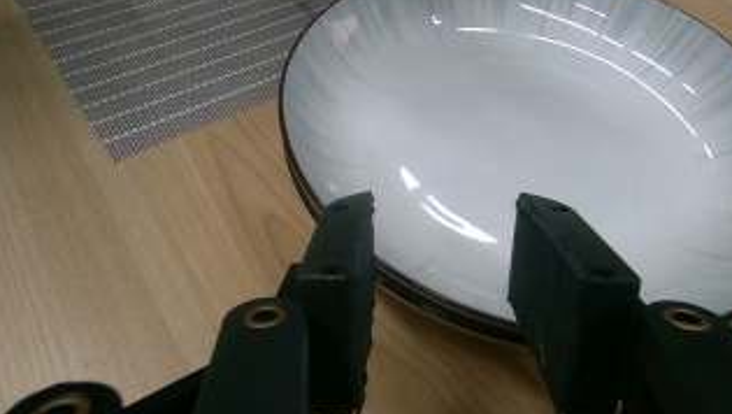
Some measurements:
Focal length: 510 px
The Euclidean distance from the plate seen at [554, 119] to point [500, 75] measures 32 mm.
The depth of the plate seen at [554, 119] is 208 mm.
The depth at point [500, 75] is 220 mm.
Along the camera's viewing axis, point [675, 196] is 180 mm out.
Given point [145, 368] and point [26, 208], the farther one from the lens is point [26, 208].
The distance between the lens and point [730, 263] is 146 mm.
Taking depth into account, point [26, 208] and point [675, 196] are 237 mm apart.
Point [105, 294] lies at roughly 168 mm from the camera.
